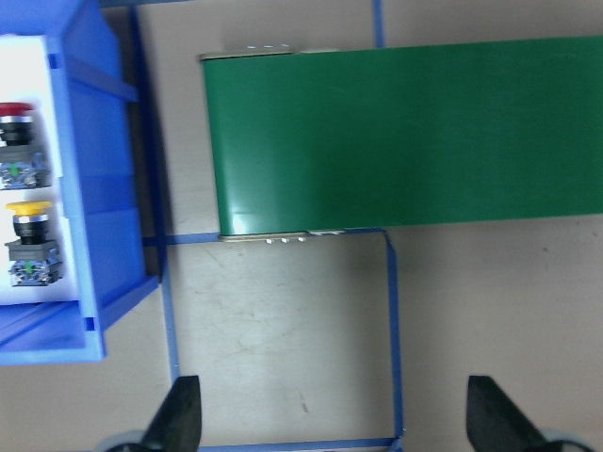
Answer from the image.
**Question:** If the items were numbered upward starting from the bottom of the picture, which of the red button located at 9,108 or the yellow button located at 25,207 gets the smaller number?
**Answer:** the yellow button

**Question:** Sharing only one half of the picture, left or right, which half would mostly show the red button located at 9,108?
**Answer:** left

